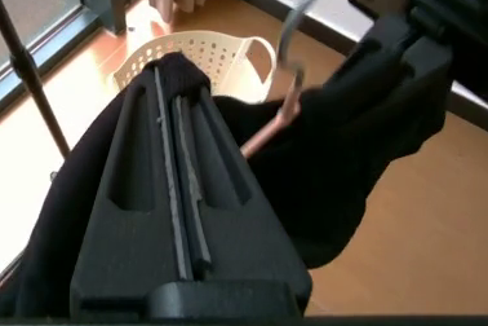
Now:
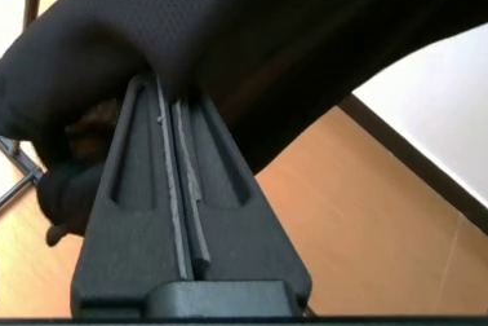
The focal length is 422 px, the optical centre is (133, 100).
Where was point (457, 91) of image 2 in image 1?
out of view
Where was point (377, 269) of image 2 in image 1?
out of view
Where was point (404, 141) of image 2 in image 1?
out of view
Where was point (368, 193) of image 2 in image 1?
out of view
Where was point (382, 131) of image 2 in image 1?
out of view
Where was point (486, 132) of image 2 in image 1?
out of view
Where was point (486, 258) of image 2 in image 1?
out of view
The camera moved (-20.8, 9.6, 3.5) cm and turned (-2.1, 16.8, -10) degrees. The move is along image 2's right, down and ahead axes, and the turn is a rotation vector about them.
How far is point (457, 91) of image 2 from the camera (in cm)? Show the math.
Same point in image 1: out of view, so can't triangulate
Depth by eye ≈ 134.6 cm
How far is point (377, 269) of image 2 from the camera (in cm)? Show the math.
Same point in image 1: out of view, so can't triangulate
Depth by eye ≈ 133.5 cm
